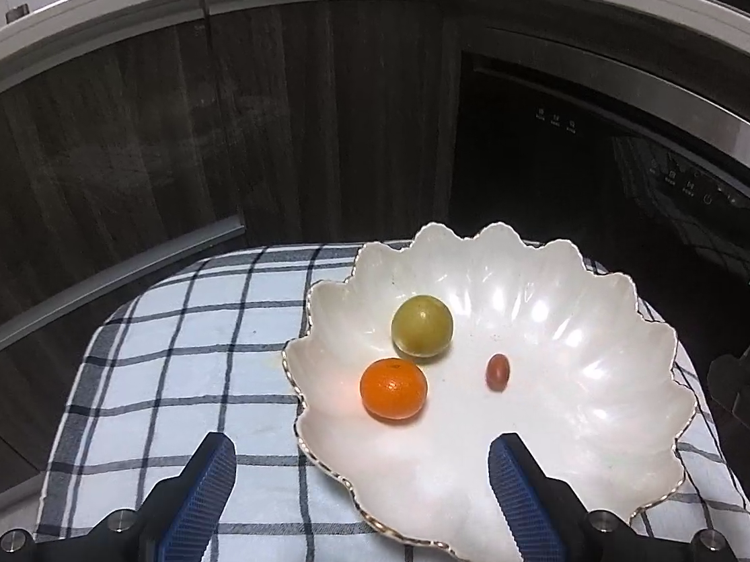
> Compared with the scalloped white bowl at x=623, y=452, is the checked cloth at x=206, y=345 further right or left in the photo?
Left
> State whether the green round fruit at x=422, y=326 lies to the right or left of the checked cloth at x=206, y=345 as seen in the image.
Right
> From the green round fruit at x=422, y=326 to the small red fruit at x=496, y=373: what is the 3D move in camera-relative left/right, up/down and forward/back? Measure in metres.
Right: 0.057 metres, down: 0.035 metres and forward: 0.000 metres
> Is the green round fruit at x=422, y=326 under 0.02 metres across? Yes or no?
No
